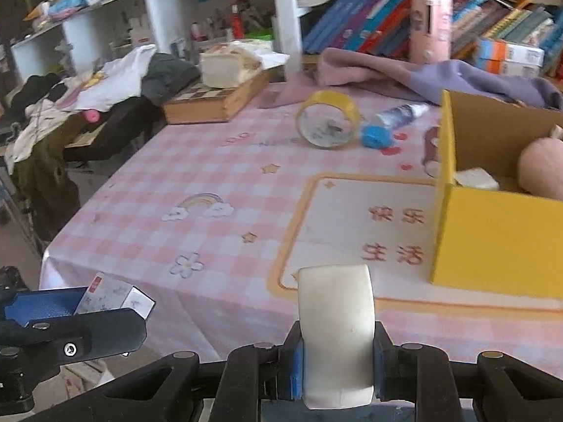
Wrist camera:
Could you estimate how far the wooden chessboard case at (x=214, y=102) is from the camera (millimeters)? about 624 mm
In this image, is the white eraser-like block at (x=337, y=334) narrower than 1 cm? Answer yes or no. no
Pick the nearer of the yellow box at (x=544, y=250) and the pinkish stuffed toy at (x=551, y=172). the yellow box
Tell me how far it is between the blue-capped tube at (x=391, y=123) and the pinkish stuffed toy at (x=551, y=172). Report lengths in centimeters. about 27.4 cm
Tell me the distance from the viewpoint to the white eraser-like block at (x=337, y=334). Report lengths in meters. about 0.120 m
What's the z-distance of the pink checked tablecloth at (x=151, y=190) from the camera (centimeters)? about 50.2 cm
